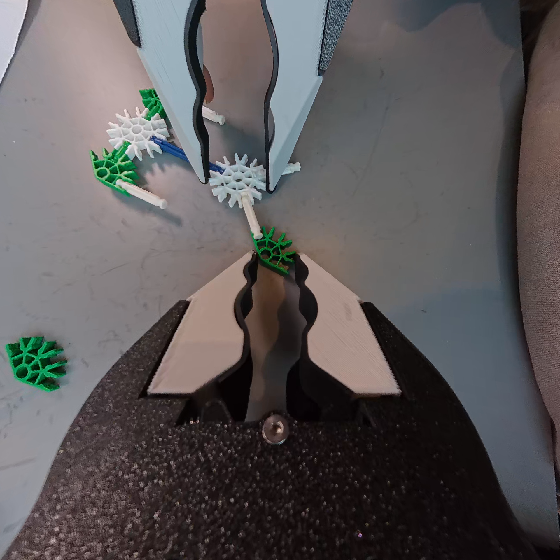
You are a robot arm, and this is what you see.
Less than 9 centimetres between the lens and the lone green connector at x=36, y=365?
no
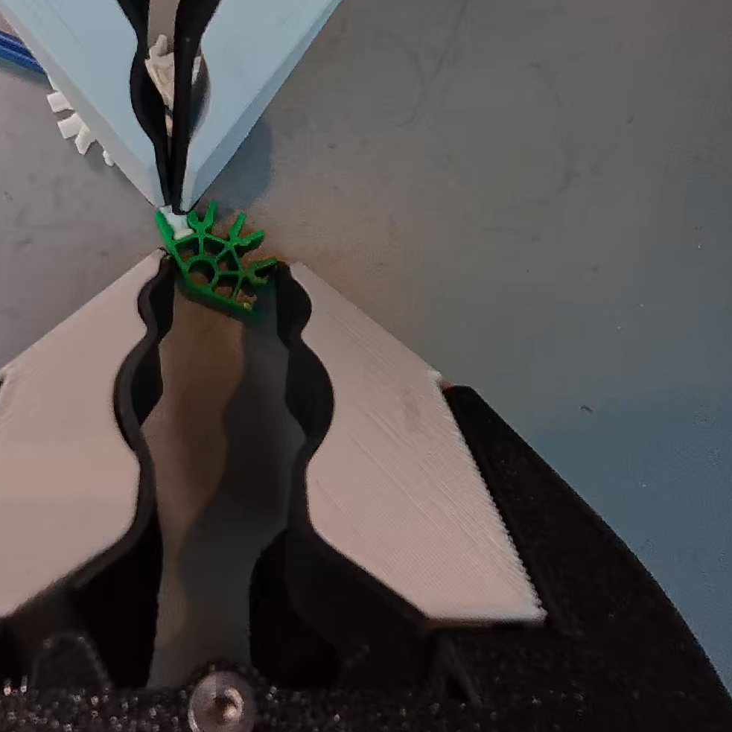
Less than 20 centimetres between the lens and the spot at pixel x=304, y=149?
yes
